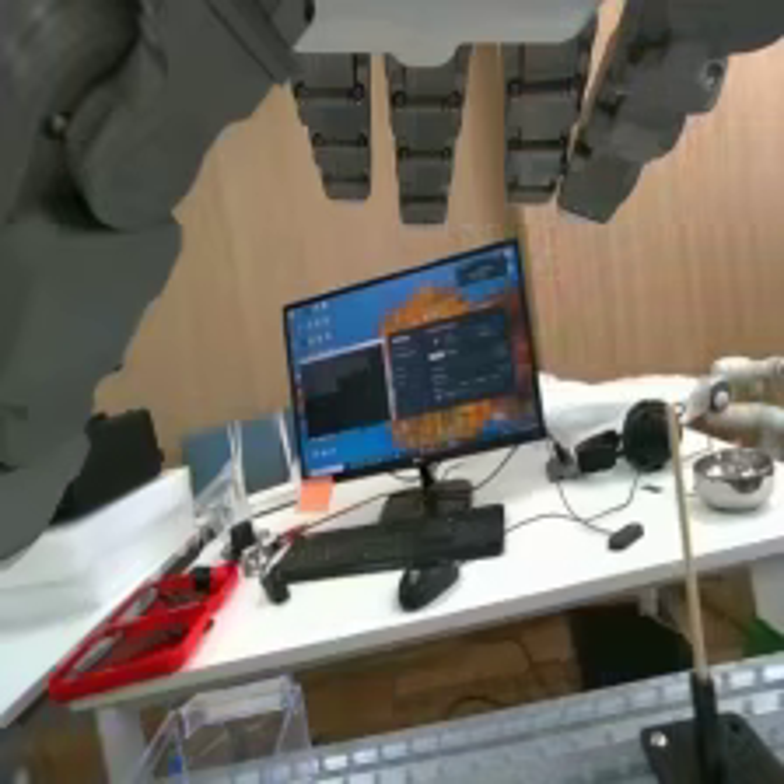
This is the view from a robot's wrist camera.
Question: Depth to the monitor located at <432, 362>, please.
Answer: 40.5 in

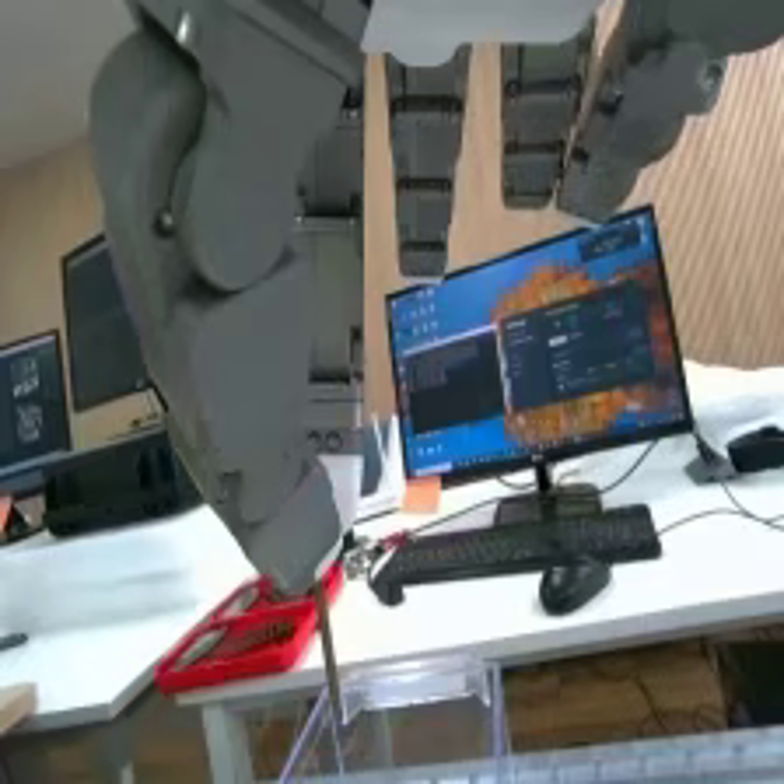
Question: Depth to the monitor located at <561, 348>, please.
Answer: 35.9 in

